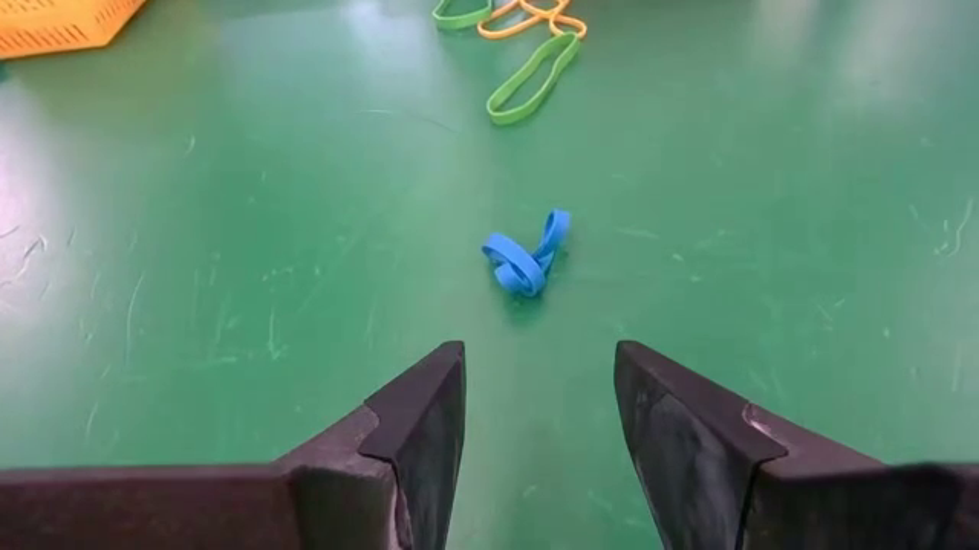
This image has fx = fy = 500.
Tell me the sideways distance I'd have to cover to line up with the yellow basket located at [46, 25]. In centimeters, please. Return JSON. Positive means right.
Answer: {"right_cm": -31.9}
How far does the arm still need to advance before the fingertips are even with the yellow basket located at [46, 25]? In centimeters, please. Return JSON.
Answer: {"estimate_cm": 28.0}
